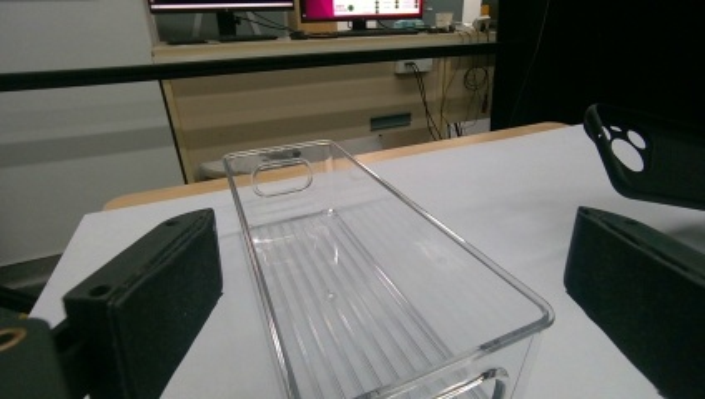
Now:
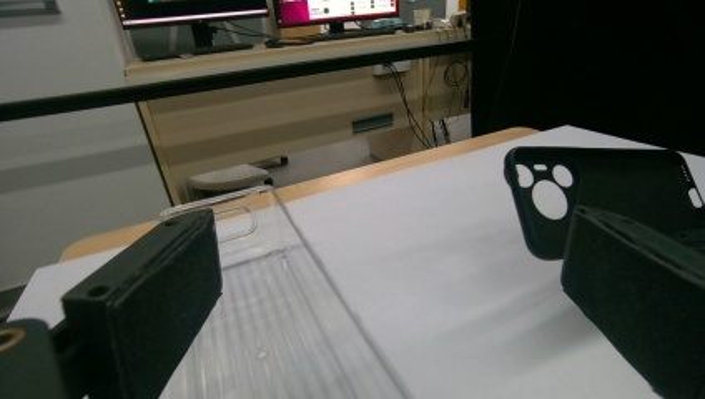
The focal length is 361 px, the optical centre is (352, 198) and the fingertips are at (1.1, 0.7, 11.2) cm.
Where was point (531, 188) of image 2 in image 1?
[610, 144]
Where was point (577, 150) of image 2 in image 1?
[649, 119]
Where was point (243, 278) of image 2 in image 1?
[298, 233]
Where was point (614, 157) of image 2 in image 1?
[680, 129]
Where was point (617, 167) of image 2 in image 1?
[685, 138]
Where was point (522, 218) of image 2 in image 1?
[608, 166]
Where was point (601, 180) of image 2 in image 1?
[672, 148]
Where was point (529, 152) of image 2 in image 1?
[607, 111]
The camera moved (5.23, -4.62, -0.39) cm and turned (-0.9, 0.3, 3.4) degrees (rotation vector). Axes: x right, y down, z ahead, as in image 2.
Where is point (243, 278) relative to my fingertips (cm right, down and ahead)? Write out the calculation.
Match in image 1: (298, 233)
Lens distortion: small
Without the rotation = (298, 233) rotated by (0.9, -0.3, -3.4) degrees = (298, 231)
Parallax in x = 298 - 243 = 55 px
Pixels from centre = 298 - 352 = -54 px
Depth = (focal length * move right - pixels from centre * move ahead) / parallax = (361 * 5.23 - (-54) * (-0.39)) / 55 = (1888.03 - 21.06) / 55 = 1866.97 / 55 = 33.9 cm
Right of the camera = (x - centre x) * depth / focal length = (243 - 352) * 33.9 / 361 = -10.2 cm
Down from the camera = (y - centre y) * depth / focal length = (278 - 198) * 33.9 / 361 = 7.5 cm
From the fingertips = (right, down, depth) - fingertips = (-10.2, 7.5, 33.9) - (1.1, 0.7, 11.2) = (-11.3, 6.8, 22.7) cm
Between the fingers? no
